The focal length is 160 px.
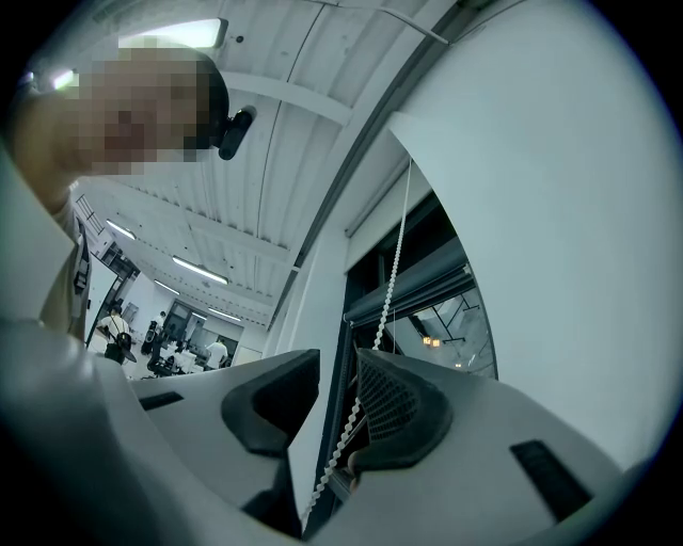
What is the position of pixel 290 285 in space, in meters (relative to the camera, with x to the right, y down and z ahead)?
(-0.778, 0.234, 2.656)

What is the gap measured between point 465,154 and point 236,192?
1946 millimetres

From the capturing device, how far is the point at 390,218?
0.787 metres

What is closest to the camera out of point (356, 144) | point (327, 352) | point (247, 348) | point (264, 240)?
point (327, 352)

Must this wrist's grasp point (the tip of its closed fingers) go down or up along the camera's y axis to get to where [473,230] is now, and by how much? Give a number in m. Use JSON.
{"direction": "up", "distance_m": 0.093}

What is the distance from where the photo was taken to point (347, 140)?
0.834 meters

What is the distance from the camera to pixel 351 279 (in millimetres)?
1084

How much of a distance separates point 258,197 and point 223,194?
0.476 metres

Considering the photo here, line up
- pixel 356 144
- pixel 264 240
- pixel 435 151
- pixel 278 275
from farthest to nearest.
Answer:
pixel 278 275
pixel 264 240
pixel 356 144
pixel 435 151

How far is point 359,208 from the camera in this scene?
44.29 inches

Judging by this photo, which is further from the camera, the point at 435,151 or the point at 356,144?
the point at 356,144

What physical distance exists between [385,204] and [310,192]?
2.579 ft

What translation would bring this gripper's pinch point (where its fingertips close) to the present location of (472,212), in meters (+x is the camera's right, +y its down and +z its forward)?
(0.149, -0.115, 0.029)

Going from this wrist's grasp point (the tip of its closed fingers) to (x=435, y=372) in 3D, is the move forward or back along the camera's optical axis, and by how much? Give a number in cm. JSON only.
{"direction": "back", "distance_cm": 4.5}

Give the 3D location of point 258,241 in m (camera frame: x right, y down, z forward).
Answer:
(-1.038, -0.397, 2.006)

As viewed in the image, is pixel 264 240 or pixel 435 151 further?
pixel 264 240

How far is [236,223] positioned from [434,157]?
87.79 inches

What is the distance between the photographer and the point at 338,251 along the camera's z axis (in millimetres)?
1159

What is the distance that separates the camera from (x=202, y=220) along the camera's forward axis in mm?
1764

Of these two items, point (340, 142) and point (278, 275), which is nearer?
point (340, 142)

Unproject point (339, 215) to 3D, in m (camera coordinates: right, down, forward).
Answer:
(0.023, -0.429, 1.209)

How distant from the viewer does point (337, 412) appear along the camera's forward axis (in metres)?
0.620

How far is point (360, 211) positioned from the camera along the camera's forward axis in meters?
1.143

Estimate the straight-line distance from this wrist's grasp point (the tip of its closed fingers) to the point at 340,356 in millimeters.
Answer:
788

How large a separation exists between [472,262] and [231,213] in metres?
2.259

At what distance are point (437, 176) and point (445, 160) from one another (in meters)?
0.033

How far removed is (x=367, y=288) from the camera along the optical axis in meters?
1.111
